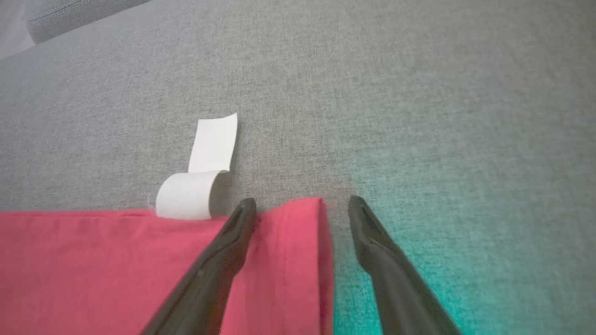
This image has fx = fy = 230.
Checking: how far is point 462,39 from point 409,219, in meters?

~0.107 meters.

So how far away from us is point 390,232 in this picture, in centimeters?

~9.6 centimeters.

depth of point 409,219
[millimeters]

~96 millimeters.

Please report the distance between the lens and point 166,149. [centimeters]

~12.7 centimeters.

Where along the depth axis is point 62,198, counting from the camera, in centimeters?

~13.1 centimeters.

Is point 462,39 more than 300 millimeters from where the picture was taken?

No.

